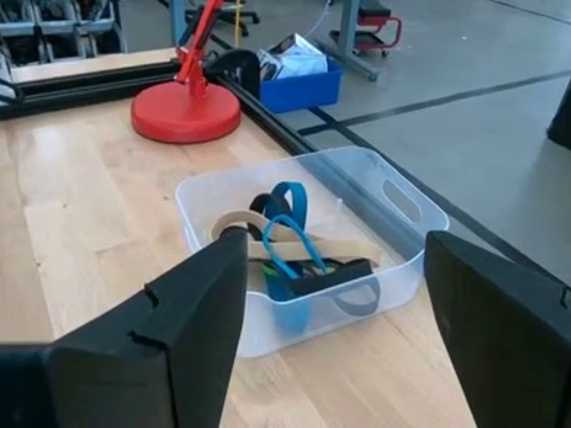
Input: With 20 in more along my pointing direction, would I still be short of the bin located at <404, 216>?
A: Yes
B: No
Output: B
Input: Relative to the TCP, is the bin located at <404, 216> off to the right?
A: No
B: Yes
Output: B
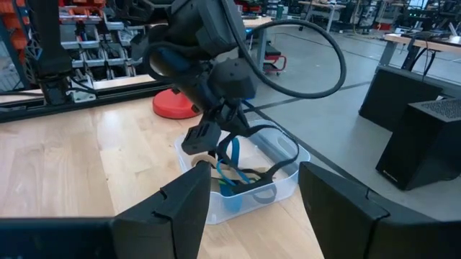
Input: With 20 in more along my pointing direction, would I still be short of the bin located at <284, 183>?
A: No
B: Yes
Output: A
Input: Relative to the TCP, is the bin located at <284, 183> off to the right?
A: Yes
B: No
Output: A
